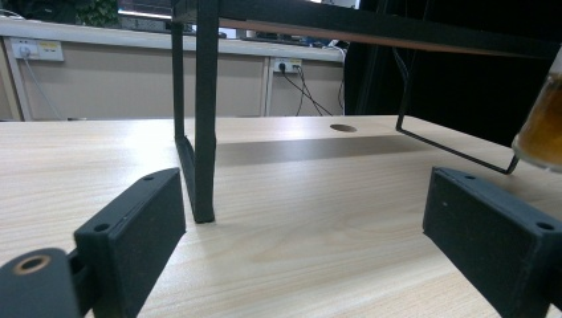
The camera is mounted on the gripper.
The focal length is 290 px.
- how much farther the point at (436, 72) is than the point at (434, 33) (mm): 900
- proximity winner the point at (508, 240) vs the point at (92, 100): point at (508, 240)
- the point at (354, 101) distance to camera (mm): 1509
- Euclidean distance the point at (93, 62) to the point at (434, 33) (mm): 1426
